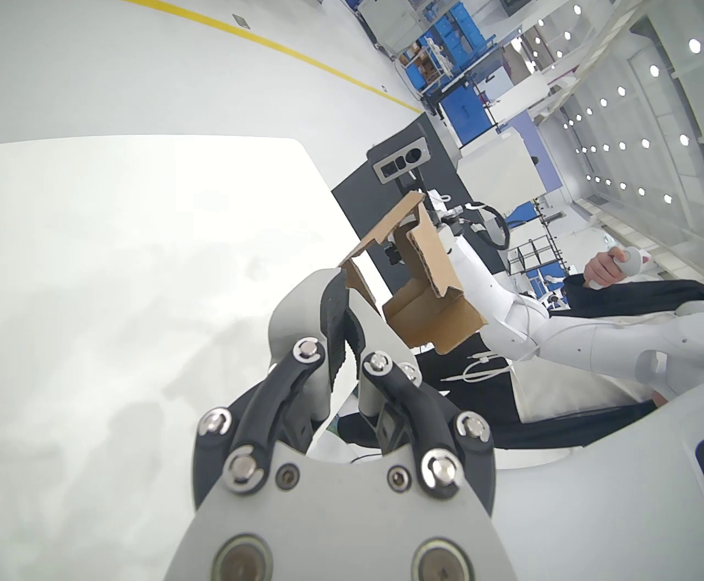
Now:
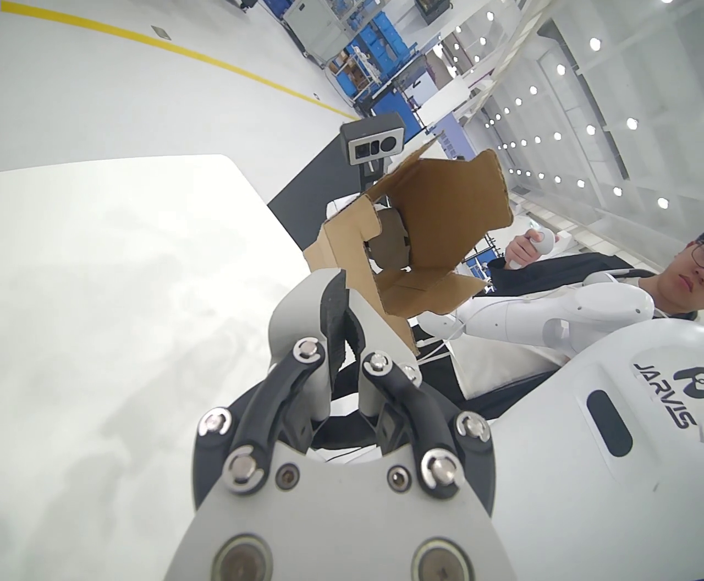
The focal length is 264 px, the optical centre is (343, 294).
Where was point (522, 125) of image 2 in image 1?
[606, 128]
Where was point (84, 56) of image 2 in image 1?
[169, 41]
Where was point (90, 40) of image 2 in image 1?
[175, 26]
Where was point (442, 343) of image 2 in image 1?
[503, 360]
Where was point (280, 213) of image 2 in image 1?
[343, 201]
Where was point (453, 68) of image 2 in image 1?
[532, 63]
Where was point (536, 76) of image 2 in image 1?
[625, 76]
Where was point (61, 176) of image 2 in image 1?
[147, 148]
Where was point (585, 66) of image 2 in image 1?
[682, 69]
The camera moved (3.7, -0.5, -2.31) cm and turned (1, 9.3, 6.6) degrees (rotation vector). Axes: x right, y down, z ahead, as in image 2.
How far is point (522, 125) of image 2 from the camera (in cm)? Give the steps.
In image 1: (606, 128)
Lens distortion: too large to triangulate
Depth by eye ≈ 621.5 cm
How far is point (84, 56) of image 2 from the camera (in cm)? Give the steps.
In image 1: (169, 41)
Lens distortion: too large to triangulate
Depth by eye ≈ 119.8 cm
